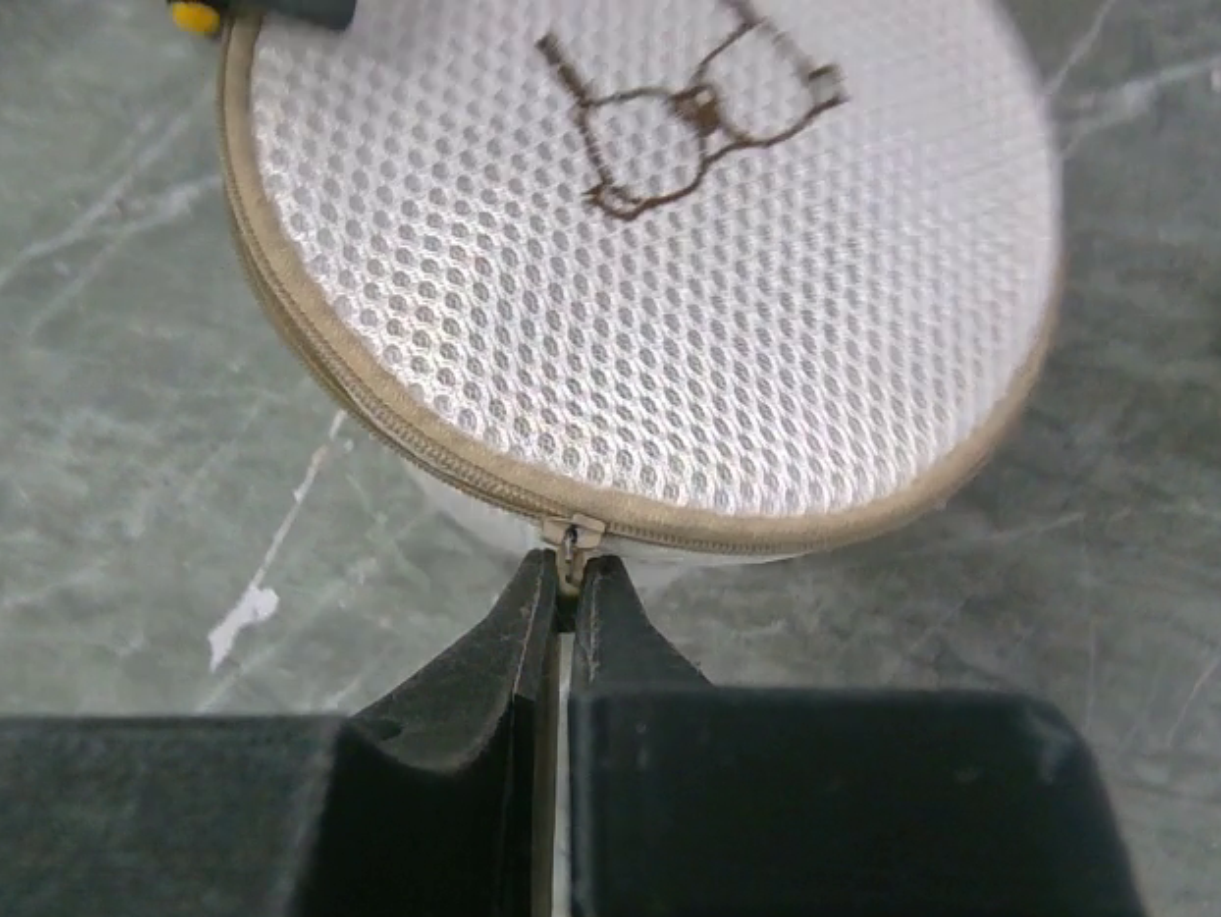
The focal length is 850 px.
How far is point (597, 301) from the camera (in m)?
0.142
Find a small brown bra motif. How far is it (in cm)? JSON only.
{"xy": [691, 107], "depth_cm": 15.4}
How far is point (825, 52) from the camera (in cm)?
16.1
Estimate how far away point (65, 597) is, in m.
0.309
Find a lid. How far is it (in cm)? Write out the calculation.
Pixel: (646, 234)
Opposite edges: (250, 276), (1057, 276)
Size in pixels = 1057 - 250 = 807 px
Actual size ≈ 14.6 cm
Depth = focal length * actual size / size in pixels = 850 * 14.6 / 807 = 15.4 cm
